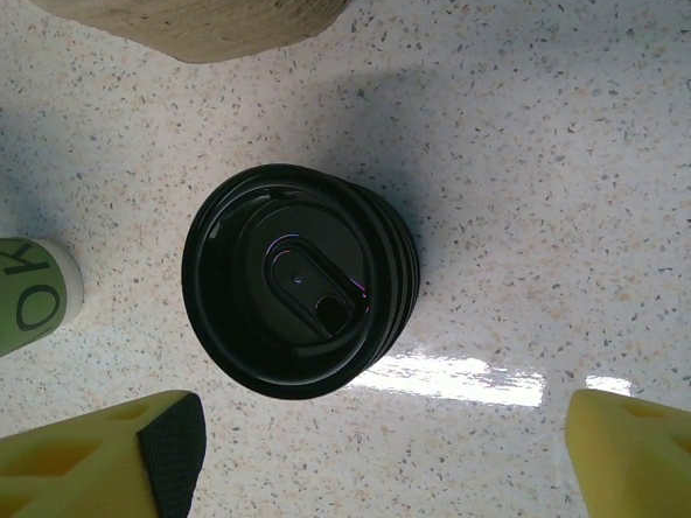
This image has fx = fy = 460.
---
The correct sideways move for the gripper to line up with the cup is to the left.
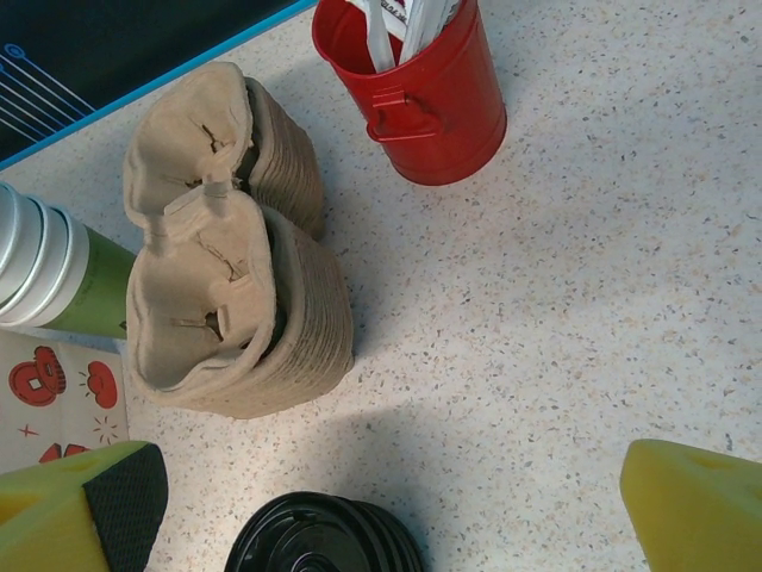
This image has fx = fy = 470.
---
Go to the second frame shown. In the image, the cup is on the left.
